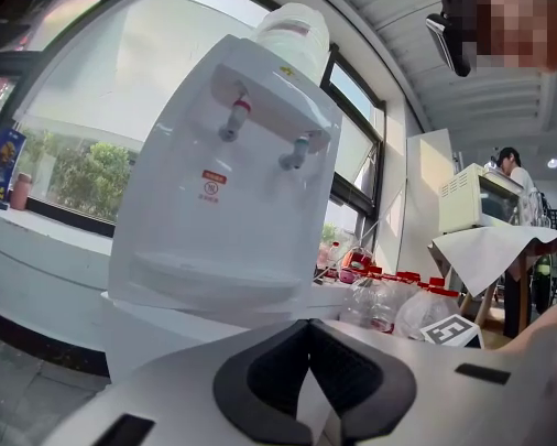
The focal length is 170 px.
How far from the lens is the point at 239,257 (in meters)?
0.253

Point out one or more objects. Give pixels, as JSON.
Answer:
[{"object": "water dispenser", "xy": [232, 183]}]

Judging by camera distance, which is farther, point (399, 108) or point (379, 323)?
point (399, 108)

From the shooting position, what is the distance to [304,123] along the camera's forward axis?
11.27 inches

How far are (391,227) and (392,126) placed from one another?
3.956 feet

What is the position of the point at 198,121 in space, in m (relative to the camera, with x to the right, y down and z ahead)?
(-0.119, -0.148, 0.223)

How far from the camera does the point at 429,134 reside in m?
1.095

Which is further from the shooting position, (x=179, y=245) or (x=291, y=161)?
(x=291, y=161)

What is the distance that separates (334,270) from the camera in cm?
80.6

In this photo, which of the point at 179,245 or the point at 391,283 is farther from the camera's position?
the point at 391,283

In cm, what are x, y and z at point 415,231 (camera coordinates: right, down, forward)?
(108.6, 4.7, 106.0)

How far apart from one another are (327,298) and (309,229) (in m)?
0.549

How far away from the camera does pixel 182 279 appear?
17.1 centimetres

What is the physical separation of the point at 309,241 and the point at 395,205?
54.43 inches

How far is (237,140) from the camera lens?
0.849 ft

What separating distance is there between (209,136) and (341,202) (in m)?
1.240

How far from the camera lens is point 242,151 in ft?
0.862

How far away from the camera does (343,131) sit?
1343 mm
